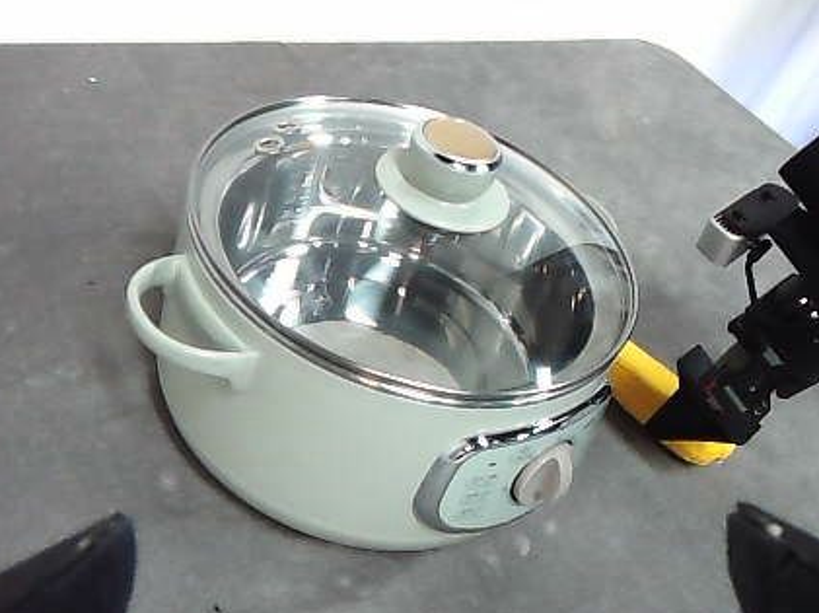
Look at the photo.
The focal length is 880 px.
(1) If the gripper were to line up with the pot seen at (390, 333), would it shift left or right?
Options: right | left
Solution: left
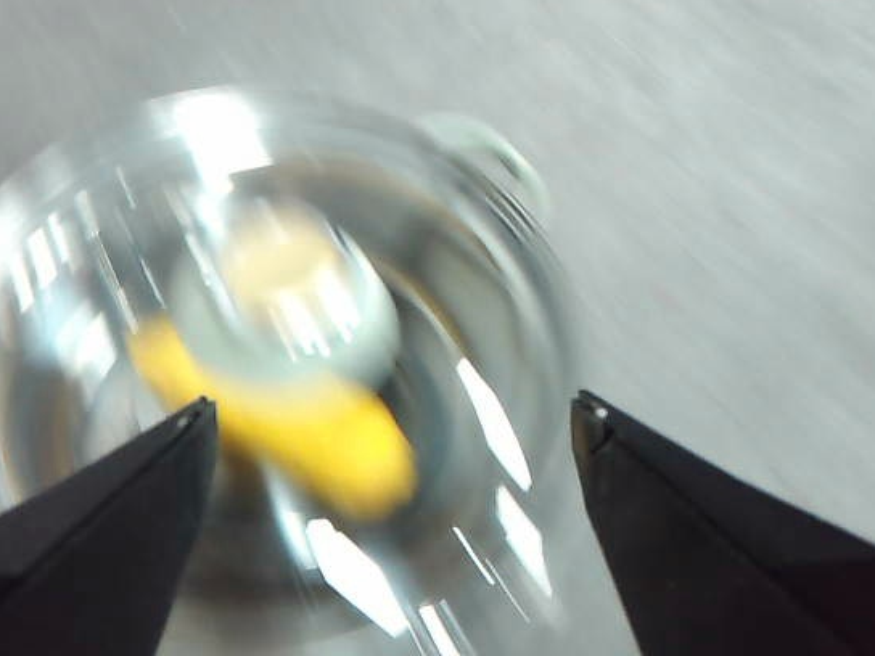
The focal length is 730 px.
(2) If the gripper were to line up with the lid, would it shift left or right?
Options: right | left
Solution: left
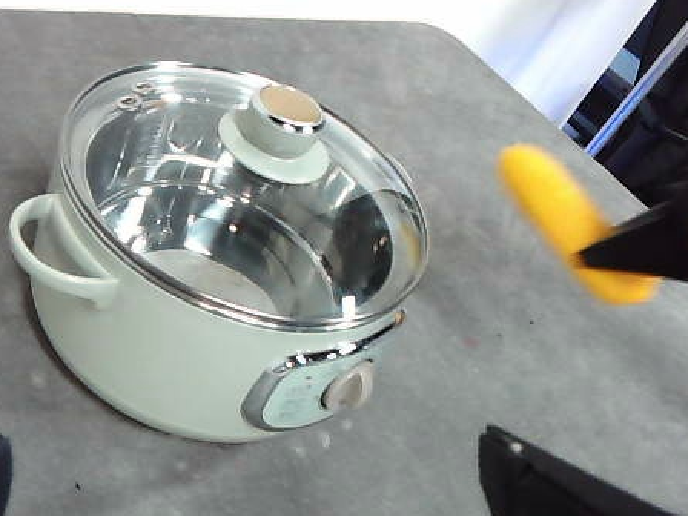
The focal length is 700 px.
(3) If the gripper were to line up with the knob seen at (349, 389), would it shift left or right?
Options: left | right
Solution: right
